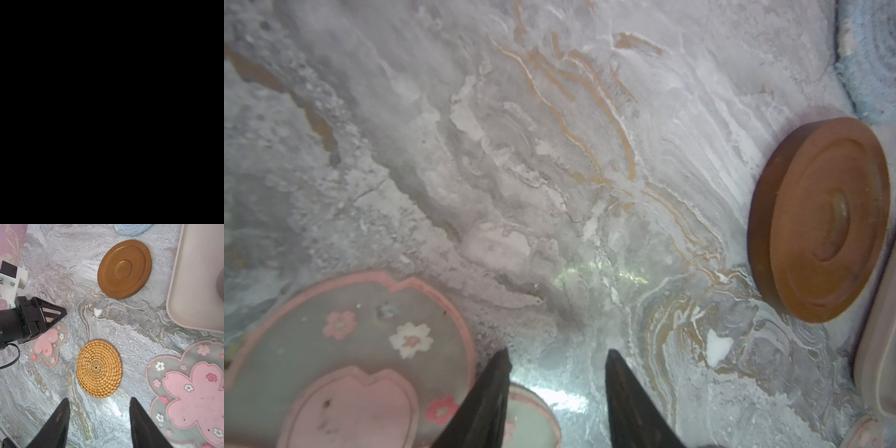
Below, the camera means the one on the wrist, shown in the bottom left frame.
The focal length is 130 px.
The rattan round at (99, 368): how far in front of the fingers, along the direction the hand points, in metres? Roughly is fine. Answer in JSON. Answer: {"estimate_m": 0.14}
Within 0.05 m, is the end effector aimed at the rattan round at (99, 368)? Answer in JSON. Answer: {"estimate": false}
